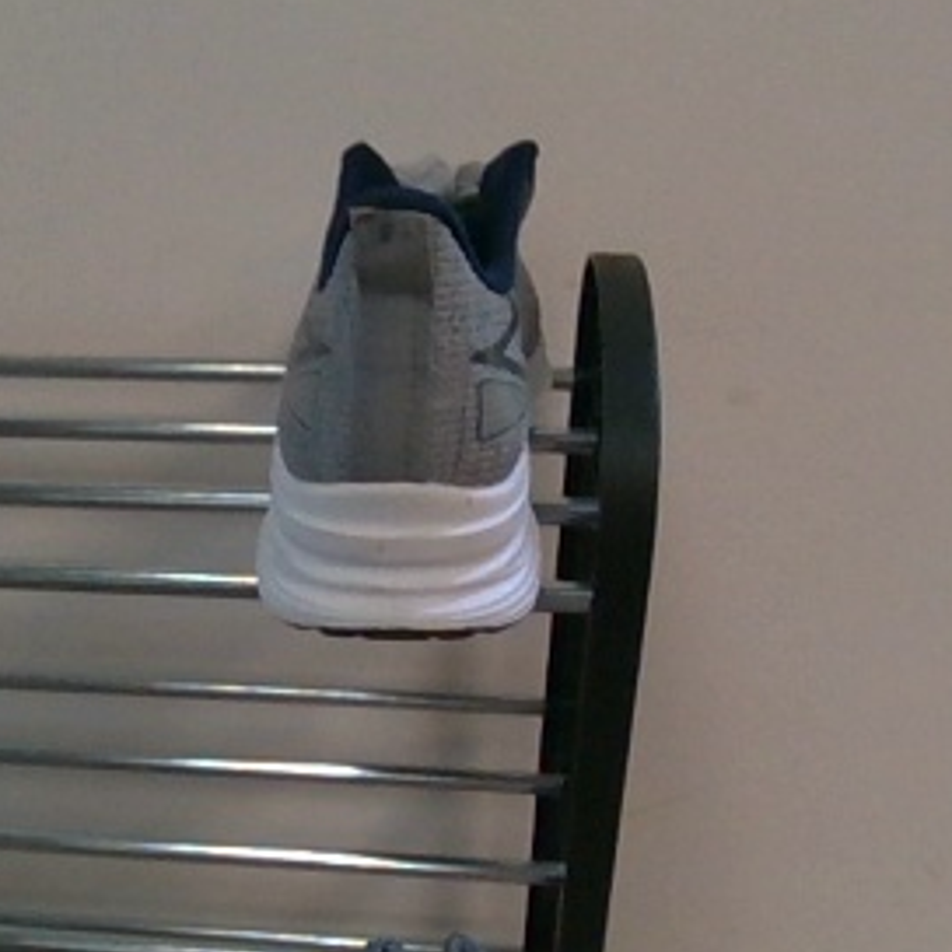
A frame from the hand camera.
Operator: what length is the sneaker at [400, 530]
Report lengths in meters. Digits only.
Robot: 0.118
Operator: narrower than 0.03 m, the sneaker at [400, 530]?
Robot: no
Operator: distance camera the sneaker at [400, 530]
Report lengths in meters. Digits only.
Robot: 0.374
